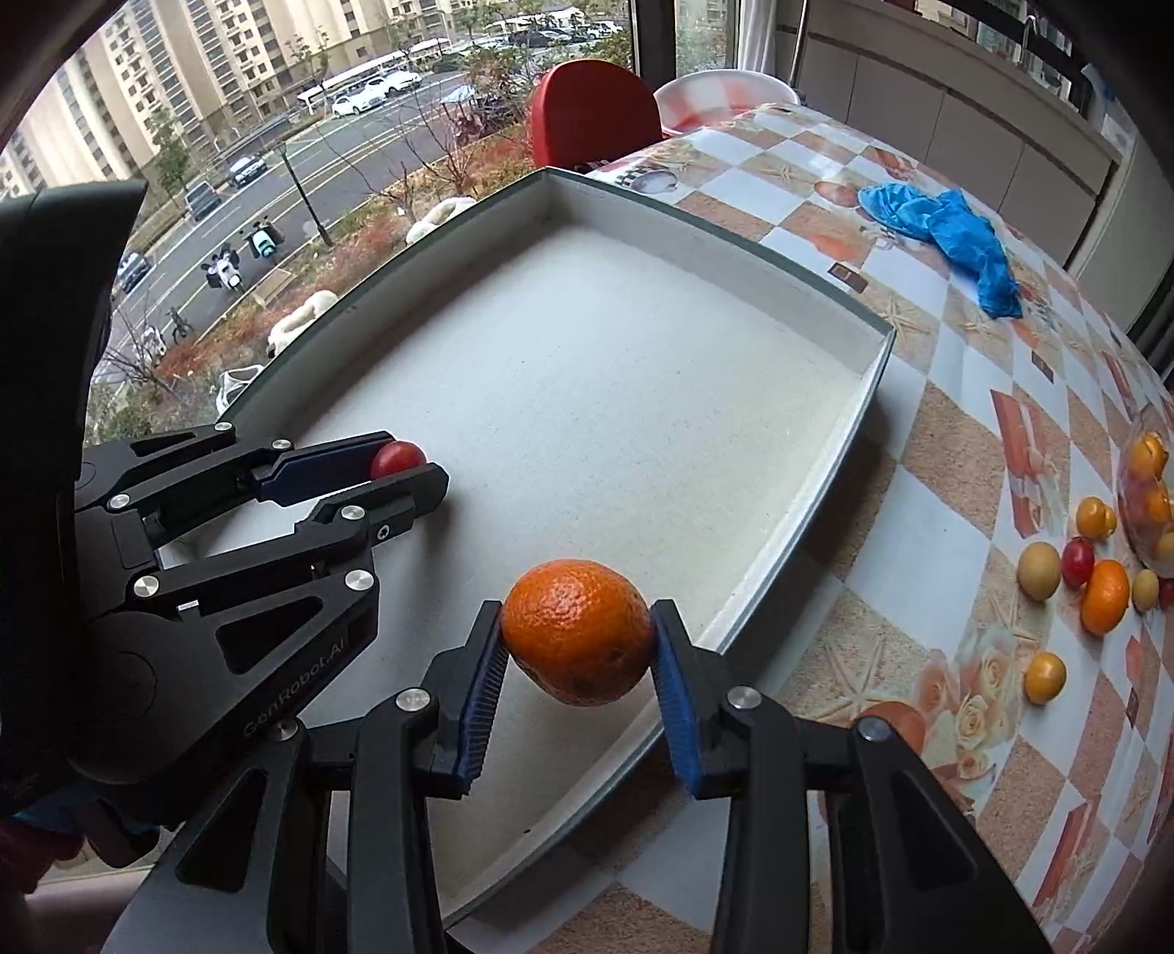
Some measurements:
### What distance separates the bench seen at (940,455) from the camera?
15.9 centimeters

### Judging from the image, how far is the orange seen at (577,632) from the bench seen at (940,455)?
18.7 centimeters

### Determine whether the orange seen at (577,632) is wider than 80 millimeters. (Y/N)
N

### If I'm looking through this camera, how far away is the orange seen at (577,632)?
9.5 centimeters

